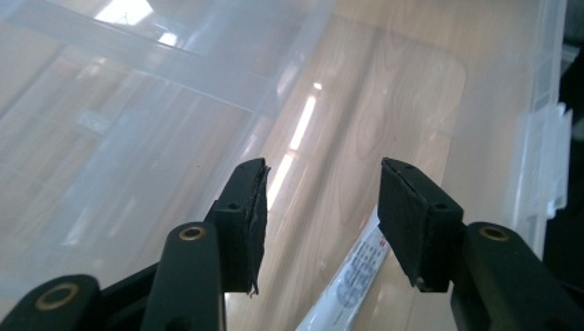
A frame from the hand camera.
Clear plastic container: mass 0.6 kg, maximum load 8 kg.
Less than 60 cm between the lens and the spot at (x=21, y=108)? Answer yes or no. yes
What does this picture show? A black two-fingered gripper is open above a clear plastic container on a wood-grain surface, with a slim white printed item lying between and below its fingers.
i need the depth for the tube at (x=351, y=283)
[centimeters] 21.3 cm
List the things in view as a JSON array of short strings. ["black gripper fingers", "clear plastic container", "slim white item with printing", "wood-grain surface"]
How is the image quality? Slightly soft, with bright reflections
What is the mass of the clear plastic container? 0.6 kg
